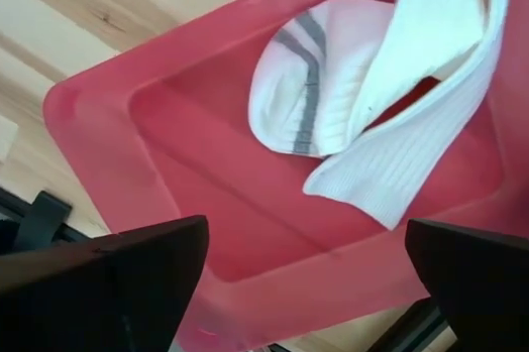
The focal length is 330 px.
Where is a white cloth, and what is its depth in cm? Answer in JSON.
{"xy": [380, 43], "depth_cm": 15.3}
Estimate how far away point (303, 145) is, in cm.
21.6
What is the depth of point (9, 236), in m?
0.261
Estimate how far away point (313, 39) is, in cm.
19.2
